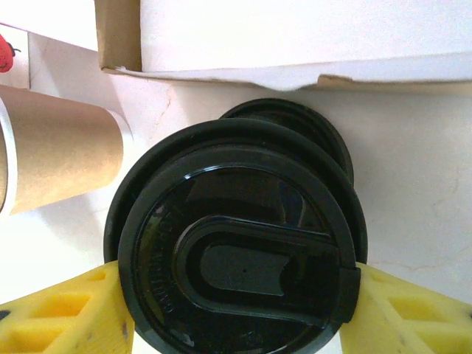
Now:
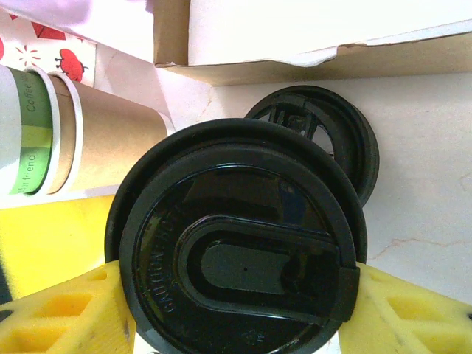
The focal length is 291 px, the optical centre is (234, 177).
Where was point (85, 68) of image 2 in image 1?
[17, 50]
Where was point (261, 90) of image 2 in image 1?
[227, 95]
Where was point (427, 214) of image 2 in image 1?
[398, 237]
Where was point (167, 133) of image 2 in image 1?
[122, 138]
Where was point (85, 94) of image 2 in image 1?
[16, 105]
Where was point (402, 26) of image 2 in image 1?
[386, 52]
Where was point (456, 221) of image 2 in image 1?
[426, 245]
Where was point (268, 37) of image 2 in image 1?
[234, 44]
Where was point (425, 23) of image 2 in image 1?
[411, 50]
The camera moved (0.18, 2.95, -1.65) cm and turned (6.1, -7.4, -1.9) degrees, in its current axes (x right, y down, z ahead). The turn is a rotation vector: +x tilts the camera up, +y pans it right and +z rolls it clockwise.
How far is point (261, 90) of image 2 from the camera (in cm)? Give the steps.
Same point in image 1: (227, 95)
Lens distortion: small
Corrected for the turn = (227, 95) rotated by (-6.1, 7.4, 1.9) degrees = (267, 128)
Disparity in y = 128 - 90 = 38 px
Pixels from centre = 128 - 177 = -49 px
Depth = (focal length · move down - pixels from centre · move ahead) / disparity = (291 · 2.95 - (-49) · (-1.65)) / 38 = (858.45 - 80.85) / 38 = 777.6 / 38 = 20.5 cm
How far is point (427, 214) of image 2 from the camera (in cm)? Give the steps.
Same point in image 1: (398, 237)
Lens distortion: small
Corrected for the turn = (398, 237) rotated by (-6.1, 7.4, 1.9) degrees = (455, 284)
Disparity in y = 284 - 214 = 70 px
Pixels from centre = 284 - 177 = 107 px
Depth = (focal length · move down - pixels from centre · move ahead) / disparity = (291 · 2.95 - 107 · (-1.65)) / 70 = (858.45 - (-176.55)) / 70 = 1035 / 70 = 14.8 cm
